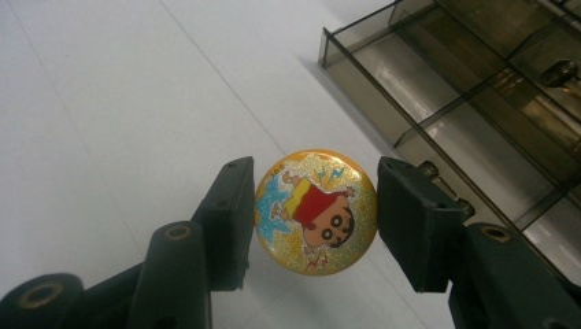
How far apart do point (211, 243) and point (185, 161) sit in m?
0.110

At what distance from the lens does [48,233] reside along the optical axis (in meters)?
0.151

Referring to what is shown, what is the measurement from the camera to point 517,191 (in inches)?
6.73

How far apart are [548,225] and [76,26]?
1.070ft

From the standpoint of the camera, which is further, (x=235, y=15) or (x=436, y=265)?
(x=235, y=15)

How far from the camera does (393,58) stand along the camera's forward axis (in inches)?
8.14

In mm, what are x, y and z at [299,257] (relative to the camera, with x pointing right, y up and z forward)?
(3, -26, 85)

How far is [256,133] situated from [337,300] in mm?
102

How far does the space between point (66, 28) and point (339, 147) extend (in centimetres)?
20.8

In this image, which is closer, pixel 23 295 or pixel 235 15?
pixel 23 295

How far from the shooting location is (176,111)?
0.184 m

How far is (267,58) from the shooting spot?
20.5cm

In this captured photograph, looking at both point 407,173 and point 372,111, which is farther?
point 372,111

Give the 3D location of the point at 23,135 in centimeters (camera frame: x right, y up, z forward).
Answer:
(-15.6, 1.7, 17.3)

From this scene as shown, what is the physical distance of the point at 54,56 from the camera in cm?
19.7

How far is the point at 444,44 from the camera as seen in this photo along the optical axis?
0.194 metres

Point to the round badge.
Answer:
(315, 210)

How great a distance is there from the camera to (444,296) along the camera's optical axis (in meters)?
0.147
